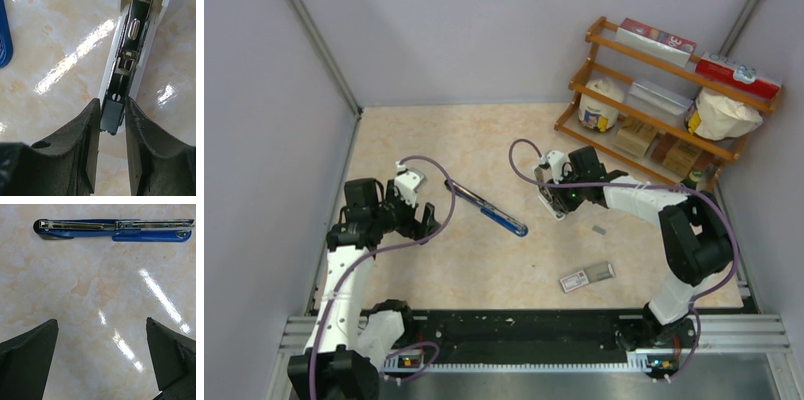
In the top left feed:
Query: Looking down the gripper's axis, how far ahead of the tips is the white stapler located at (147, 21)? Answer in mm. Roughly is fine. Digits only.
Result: 32
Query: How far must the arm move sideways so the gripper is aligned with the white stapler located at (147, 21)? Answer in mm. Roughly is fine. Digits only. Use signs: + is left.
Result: -22
